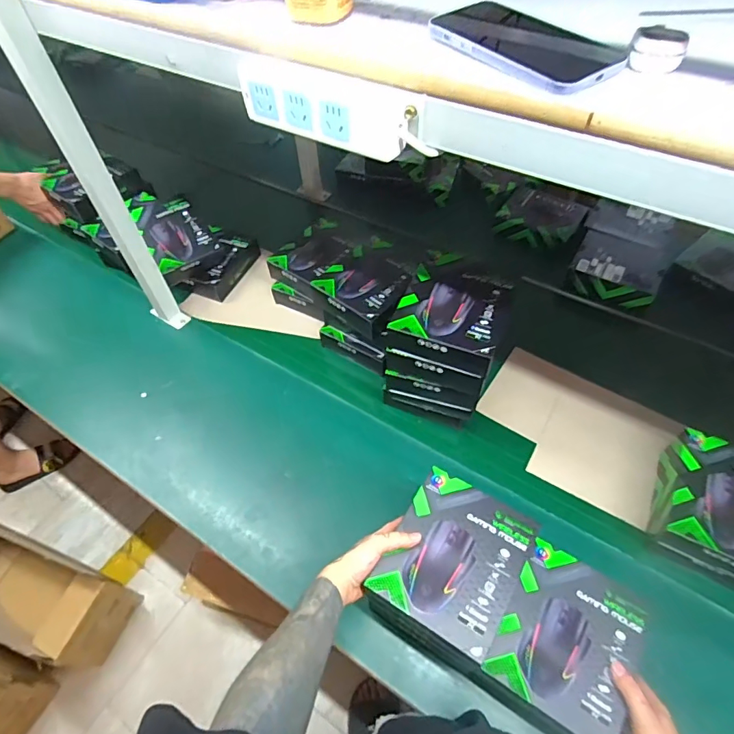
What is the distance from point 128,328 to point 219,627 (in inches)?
35.98

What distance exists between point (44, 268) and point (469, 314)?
109.6 centimetres

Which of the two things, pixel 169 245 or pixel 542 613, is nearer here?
pixel 542 613

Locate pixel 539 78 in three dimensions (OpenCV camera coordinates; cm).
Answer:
(13.1, -21.9, 35.2)

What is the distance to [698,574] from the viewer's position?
0.690 meters

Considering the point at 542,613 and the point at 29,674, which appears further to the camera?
the point at 29,674

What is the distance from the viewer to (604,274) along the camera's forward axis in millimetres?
1003

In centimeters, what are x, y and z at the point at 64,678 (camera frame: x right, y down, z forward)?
(-81.0, 83.4, 124.0)

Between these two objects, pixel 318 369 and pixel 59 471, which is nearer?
pixel 318 369

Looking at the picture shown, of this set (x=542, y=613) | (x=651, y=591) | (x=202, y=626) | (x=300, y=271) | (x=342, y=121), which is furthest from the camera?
(x=202, y=626)

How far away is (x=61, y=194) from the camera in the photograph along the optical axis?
1.072 m

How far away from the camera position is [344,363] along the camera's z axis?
1.005 m

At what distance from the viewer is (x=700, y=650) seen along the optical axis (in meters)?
0.654

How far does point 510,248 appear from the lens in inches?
47.08

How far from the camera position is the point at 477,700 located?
2.017 feet

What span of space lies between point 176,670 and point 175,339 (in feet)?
3.124

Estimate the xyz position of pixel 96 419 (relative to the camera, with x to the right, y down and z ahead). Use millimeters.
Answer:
(-514, 100, 881)

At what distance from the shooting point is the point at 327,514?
2.542ft

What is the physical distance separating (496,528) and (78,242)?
4.080 feet

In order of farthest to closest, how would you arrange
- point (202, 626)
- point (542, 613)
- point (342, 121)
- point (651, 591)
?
1. point (202, 626)
2. point (651, 591)
3. point (542, 613)
4. point (342, 121)

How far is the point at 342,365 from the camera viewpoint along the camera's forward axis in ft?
3.296

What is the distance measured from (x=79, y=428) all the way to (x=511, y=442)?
79.8cm

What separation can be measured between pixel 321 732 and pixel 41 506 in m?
1.116
